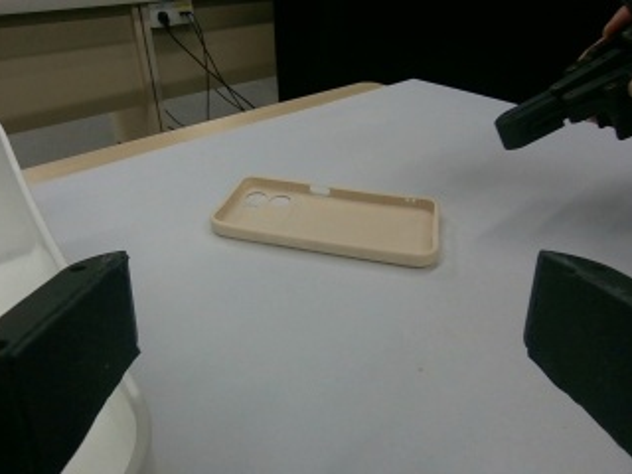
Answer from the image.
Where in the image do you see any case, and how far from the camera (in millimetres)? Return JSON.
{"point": [332, 218], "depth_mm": 353}
